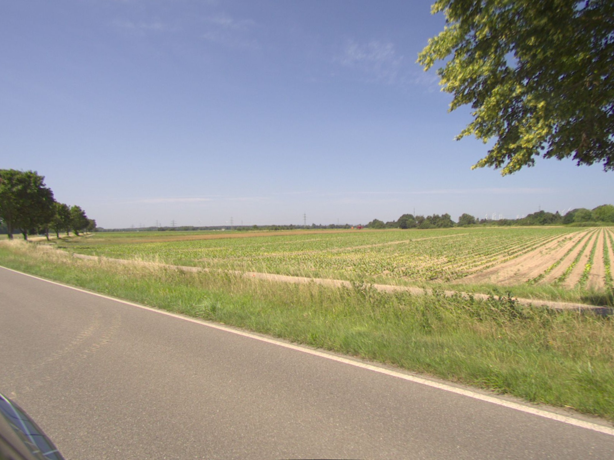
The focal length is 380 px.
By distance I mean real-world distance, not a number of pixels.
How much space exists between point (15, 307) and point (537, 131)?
34.8 ft

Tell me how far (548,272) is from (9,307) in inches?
813

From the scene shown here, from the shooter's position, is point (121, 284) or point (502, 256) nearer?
point (121, 284)

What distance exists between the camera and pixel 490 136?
5965mm

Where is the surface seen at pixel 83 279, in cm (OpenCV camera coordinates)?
(-707, 152, 1250)

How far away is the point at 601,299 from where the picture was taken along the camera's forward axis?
9.49 metres

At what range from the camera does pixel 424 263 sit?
26.4m

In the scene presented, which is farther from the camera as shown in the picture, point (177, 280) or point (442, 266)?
point (442, 266)

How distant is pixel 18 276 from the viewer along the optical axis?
1585cm

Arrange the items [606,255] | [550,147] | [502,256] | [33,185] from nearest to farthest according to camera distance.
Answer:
[550,147], [606,255], [502,256], [33,185]

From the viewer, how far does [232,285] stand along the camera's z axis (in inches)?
405

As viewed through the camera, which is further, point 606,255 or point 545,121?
point 606,255

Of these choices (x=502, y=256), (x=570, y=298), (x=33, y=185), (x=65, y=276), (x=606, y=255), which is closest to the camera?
(x=570, y=298)

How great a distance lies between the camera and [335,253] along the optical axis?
4147cm

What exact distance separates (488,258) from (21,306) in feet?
91.1

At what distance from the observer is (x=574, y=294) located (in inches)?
392

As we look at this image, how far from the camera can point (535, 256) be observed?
1158 inches

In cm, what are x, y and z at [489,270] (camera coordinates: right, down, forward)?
(1023, 219, 2101)

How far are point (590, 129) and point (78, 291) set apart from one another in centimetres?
1252

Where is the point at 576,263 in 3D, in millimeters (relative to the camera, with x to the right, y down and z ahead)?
(16036, 1971, 22116)

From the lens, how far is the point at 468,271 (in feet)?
68.5

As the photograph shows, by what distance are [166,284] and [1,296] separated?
13.8 ft

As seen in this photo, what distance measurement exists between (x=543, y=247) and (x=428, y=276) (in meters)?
28.0
